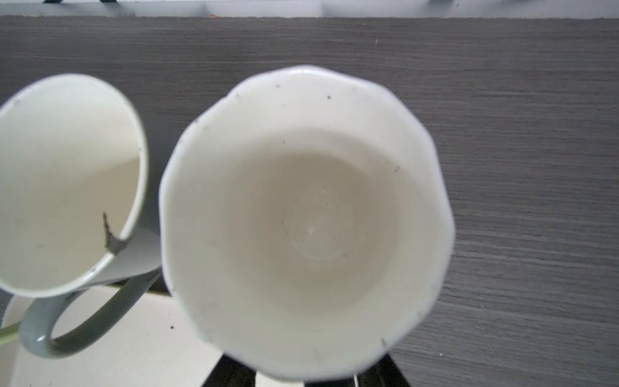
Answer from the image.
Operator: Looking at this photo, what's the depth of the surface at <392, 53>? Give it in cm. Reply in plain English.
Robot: Estimated at 19.7 centimetres.
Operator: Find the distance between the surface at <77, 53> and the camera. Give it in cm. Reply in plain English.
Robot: Close to 23.0 centimetres.
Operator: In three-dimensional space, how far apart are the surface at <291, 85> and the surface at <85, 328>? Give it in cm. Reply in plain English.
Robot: approx 14.2 centimetres
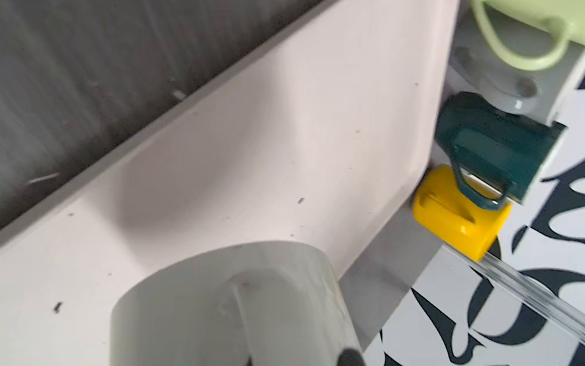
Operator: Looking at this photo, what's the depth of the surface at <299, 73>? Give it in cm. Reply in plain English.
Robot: Estimated at 21.3 centimetres.
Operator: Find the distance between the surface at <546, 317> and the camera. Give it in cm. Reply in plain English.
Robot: Close to 82.2 centimetres.
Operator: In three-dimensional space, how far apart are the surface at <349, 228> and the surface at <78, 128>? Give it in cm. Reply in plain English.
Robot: approx 28.6 centimetres
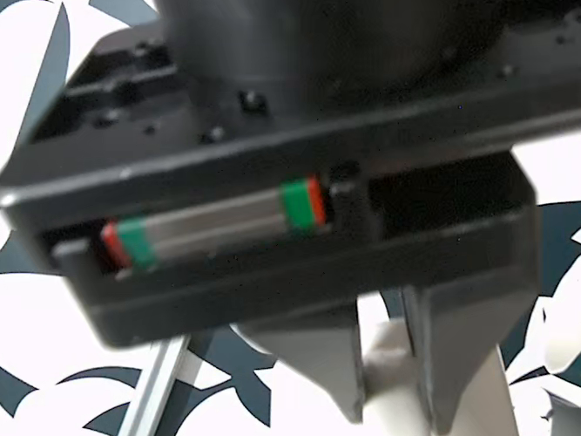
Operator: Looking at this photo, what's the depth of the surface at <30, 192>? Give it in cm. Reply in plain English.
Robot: Estimated at 8.1 centimetres.
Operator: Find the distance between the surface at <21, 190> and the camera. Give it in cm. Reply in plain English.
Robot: Close to 8.1 centimetres.
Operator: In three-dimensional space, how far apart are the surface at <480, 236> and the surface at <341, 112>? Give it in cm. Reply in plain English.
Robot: approx 2.8 centimetres
